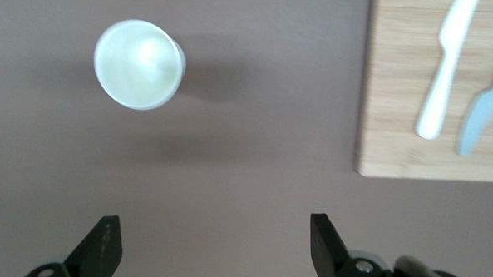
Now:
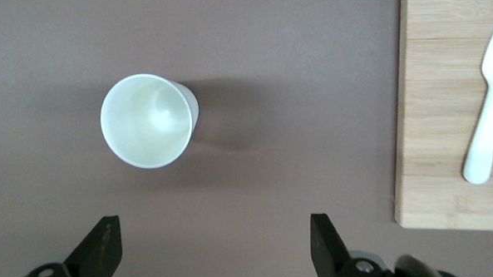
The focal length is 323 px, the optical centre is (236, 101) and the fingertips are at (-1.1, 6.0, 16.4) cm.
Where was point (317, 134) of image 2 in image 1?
[292, 91]
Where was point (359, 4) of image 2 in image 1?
out of view
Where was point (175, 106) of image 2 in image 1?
[165, 55]
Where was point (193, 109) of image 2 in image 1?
[182, 60]
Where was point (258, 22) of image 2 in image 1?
out of view
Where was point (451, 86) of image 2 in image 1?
[412, 52]
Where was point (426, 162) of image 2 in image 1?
[386, 119]
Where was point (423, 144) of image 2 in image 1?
[385, 102]
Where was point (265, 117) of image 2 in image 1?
[247, 73]
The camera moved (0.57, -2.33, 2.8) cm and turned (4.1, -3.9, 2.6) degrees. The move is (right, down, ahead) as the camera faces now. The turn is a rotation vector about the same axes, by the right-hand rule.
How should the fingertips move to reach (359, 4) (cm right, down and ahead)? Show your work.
In image 1: out of view, so can't triangulate
Estimated depth ≈ 31.0 cm
Right of the camera = (x - centre x) · depth / focal length = (359 - 236) · 31.0 / 323 = 11.8 cm
Down from the camera = (y - centre y) · depth / focal length = (4 - 101) · 31.0 / 323 = -9.3 cm
Offset = (right, down, depth) - fingertips = (11.8, -9.3, 31.0) - (-1.1, 6.0, 16.4) = (12.9, -15.3, 14.6) cm
Between the fingers? no
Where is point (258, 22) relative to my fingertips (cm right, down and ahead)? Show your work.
In image 1: out of view, so can't triangulate
Estimated depth ≈ 32.0 cm
Right of the camera = (x - centre x) · depth / focal length = (258 - 236) · 32.0 / 323 = 2.2 cm
Down from the camera = (y - centre y) · depth / focal length = (22 - 101) · 32.0 / 323 = -7.8 cm
Offset = (right, down, depth) - fingertips = (2.2, -7.8, 32.0) - (-1.1, 6.0, 16.4) = (3.3, -13.8, 15.6) cm
Between the fingers? no
